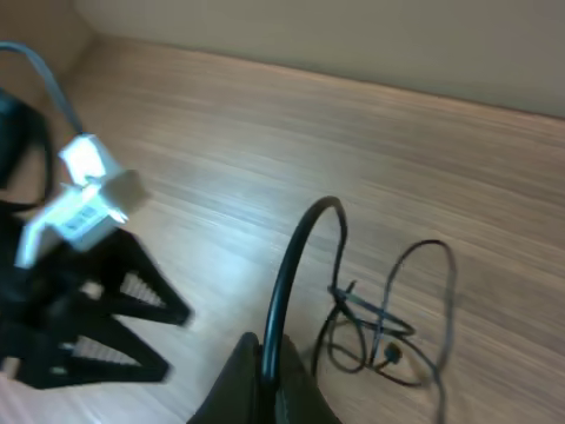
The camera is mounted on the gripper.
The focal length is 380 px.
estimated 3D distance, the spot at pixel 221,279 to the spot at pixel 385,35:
13.5 inches.
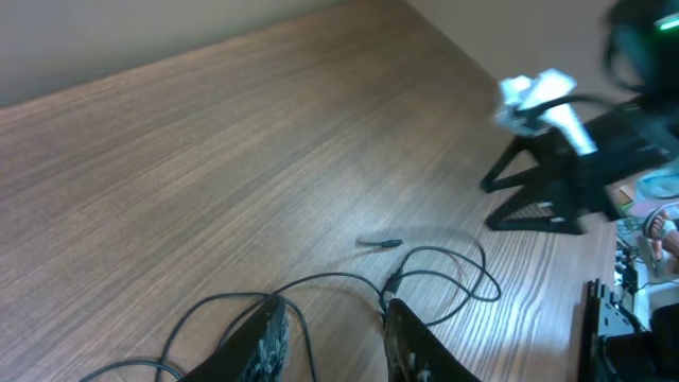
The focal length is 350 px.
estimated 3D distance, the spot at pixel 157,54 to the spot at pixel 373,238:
15.5 inches.
